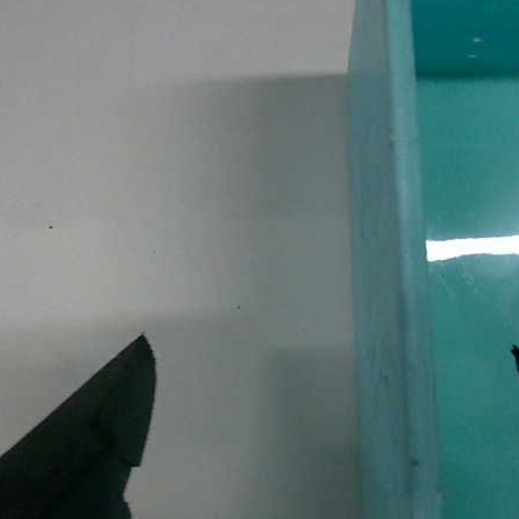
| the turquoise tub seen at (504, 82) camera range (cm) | 17.6 |
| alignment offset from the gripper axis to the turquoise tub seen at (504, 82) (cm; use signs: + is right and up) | [6.9, 3.4] |
